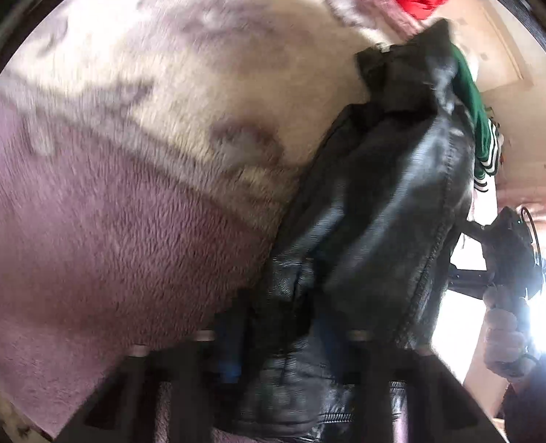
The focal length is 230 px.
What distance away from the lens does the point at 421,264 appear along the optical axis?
9.7cm

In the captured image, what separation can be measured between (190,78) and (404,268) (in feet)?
0.554

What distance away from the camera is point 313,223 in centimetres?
10.1

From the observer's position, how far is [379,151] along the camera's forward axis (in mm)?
101

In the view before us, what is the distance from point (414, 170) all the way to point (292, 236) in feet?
0.228

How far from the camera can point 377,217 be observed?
0.316 ft

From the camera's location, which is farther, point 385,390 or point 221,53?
point 221,53

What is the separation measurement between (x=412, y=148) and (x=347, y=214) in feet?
0.160

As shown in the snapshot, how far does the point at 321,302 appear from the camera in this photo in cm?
9.3

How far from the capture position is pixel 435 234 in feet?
0.318

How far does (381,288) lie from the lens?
0.099 metres

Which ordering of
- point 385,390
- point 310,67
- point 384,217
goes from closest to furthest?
point 385,390 → point 384,217 → point 310,67

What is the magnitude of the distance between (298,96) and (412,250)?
0.127m

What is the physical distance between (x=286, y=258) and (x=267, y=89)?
0.113 metres

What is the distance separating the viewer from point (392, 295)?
9.8 cm

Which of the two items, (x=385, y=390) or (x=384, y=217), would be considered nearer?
(x=385, y=390)

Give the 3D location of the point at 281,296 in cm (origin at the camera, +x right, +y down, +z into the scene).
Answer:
(0.4, 3.5, 10.1)

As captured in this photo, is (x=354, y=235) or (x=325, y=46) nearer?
(x=354, y=235)

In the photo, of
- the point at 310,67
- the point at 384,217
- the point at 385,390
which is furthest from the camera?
the point at 310,67

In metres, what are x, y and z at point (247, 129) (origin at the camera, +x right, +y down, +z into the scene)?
(-0.016, -0.055, 0.126)

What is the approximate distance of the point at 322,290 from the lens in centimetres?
10.1

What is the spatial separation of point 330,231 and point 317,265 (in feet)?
0.057

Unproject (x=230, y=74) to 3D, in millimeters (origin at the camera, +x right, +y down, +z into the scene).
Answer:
(-29, -101, 126)
